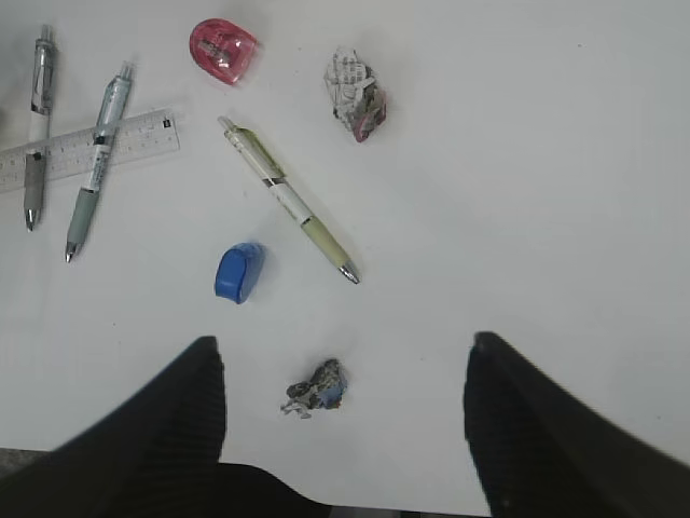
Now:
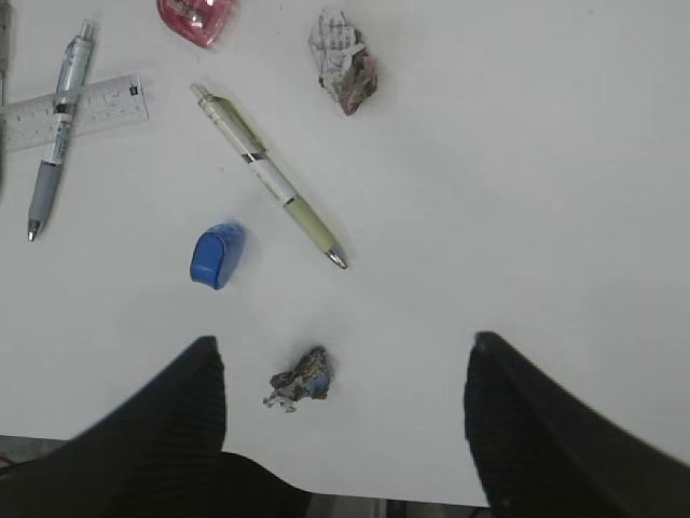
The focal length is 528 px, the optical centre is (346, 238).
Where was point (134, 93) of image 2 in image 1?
[167, 126]
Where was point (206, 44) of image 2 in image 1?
[232, 82]
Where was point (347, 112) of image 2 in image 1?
[359, 139]
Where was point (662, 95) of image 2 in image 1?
[648, 120]
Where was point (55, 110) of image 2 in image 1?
[95, 142]
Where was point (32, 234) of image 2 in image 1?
[69, 256]
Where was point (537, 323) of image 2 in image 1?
[540, 334]
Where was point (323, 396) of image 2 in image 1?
[337, 405]
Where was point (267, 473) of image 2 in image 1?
[284, 484]
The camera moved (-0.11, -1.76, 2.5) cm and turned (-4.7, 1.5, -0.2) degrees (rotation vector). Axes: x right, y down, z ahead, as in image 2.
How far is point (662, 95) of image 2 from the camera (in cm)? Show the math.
Match in image 1: (648, 120)
Lens distortion: small
Without the rotation = (648, 120) rotated by (4.7, -1.5, 0.2) degrees = (637, 77)
Shift in x = 637 − 662 = -25 px
Pixels from centre = 637 − 346 = 291 px
Depth = (focal length × move right − pixels from centre × move ahead) / shift = (528 × (-0.11) − 291 × 2.5) / (-25) = (-58.08 − 727.5) / (-25) = -785.58 / (-25) = 31.4 cm
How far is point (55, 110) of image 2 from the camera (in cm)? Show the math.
Match in image 1: (95, 142)
Lens distortion: small
Without the rotation = (95, 142) rotated by (4.7, -1.5, 0.2) degrees = (73, 94)
Shift in x = 73 − 55 = 18 px
Pixels from centre = 73 − 346 = -273 px
Depth = (focal length × move right − pixels from centre × move ahead) / shift = (528 × (-0.11) − (-273) × 2.5) / 18 = (-58.08 − (-682.5)) / 18 = 624.42 / 18 = 34.7 cm
